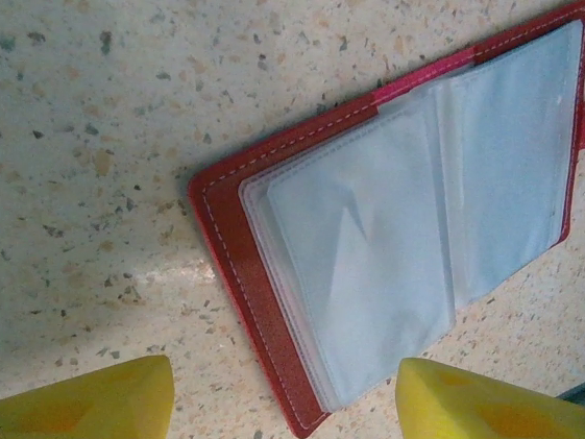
**Question:** Would you say the table at pixel (71, 136) is behind the red card holder at pixel (404, 210), depth-wise, from the camera's view?
**Answer:** nope

**Question:** What's the range from the camera to the surface at (337, 151)?
**Answer:** approximately 4.3 in

**Question:** Given the surface at (242, 437) and the surface at (4, 35), return the one closer to the camera.
**Answer:** the surface at (4, 35)

**Question:** how far away is the surface at (325, 34) from the camera in this shot
**Answer:** approximately 4.1 in

**Question:** Is the surface at (466, 413) further away from the camera than the surface at (244, 201)?
**Answer:** nope

**Question:** What depth does the camera see the surface at (532, 425) at?
**Answer:** approximately 2.6 in

**Question:** How far from the table at pixel (71, 136) is the red card holder at pixel (404, 210)?
**Answer:** approximately 3.7 in

